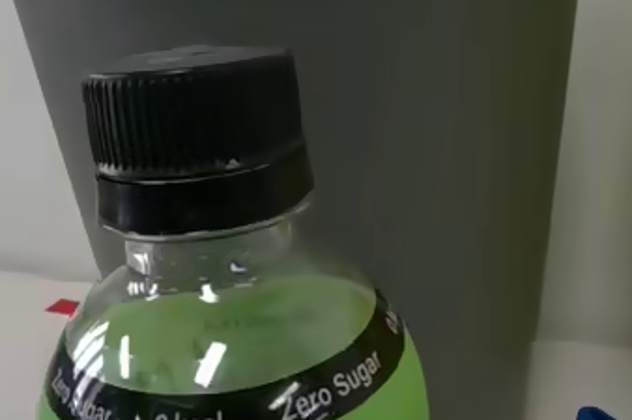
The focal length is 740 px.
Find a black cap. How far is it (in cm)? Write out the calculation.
Location: (176, 140)
Edges: (92, 152), (300, 127)
Size in pixels = √((300 - 92)² + (152 - 127)²) = 209 px
Physical size ≈ 2.8 cm
Distance from the camera = focal length · physical size / size in pixels = 740 · 2.8 / 209 = 9.9 cm
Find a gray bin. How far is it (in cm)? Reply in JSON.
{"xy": [434, 83], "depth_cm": 19.8}
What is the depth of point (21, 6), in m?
0.21
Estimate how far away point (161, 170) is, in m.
0.09
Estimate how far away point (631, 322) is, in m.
0.40
